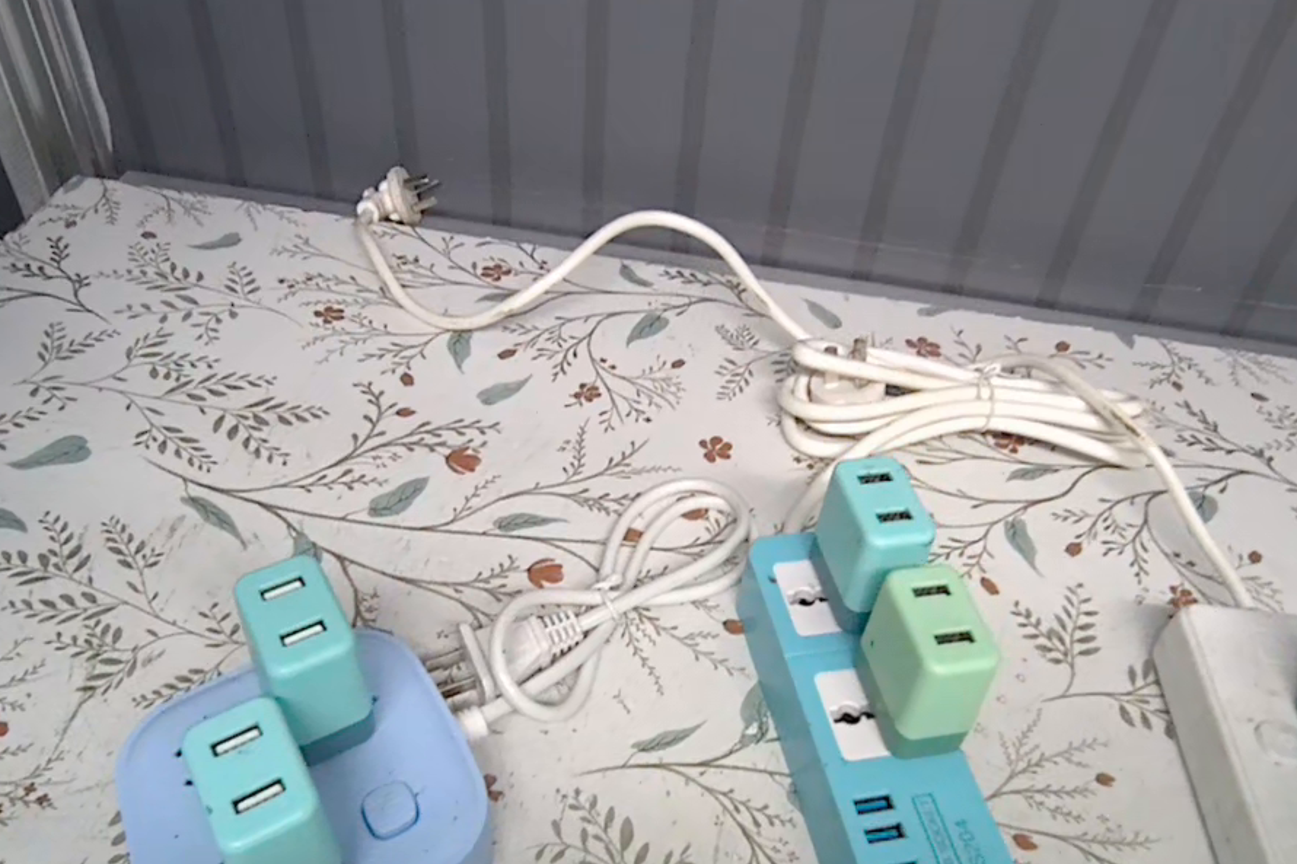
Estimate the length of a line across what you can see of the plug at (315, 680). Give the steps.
True span ≈ 5.6 cm
Endpoints: (271, 566), (343, 749)
Span in the image = √((343 − 271)² + (749 − 566)²) = 197 px
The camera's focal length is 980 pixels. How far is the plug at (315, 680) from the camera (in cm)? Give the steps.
Depth = focal length × true span / span in the image = 980 × 5.6 / 197 = 27.9 cm
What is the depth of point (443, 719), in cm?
32.1
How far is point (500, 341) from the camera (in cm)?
50.5
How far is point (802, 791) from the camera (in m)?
0.341
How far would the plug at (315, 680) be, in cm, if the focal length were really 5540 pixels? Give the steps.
Depth = focal length × true span / span in the image = 5540 × 5.6 / 197 = 157.5 cm
